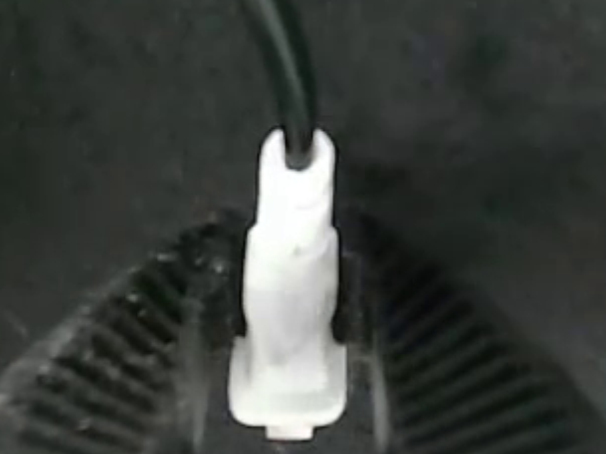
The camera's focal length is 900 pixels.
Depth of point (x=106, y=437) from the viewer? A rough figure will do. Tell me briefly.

Point (x=106, y=437) lies at roughly 0.09 m from the camera.

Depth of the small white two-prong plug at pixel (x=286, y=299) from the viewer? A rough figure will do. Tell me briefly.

The small white two-prong plug at pixel (x=286, y=299) lies at roughly 0.12 m from the camera.

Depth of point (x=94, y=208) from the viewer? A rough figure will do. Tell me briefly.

Point (x=94, y=208) lies at roughly 0.15 m from the camera.

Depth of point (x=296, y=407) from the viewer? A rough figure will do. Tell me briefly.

Point (x=296, y=407) lies at roughly 0.13 m from the camera.

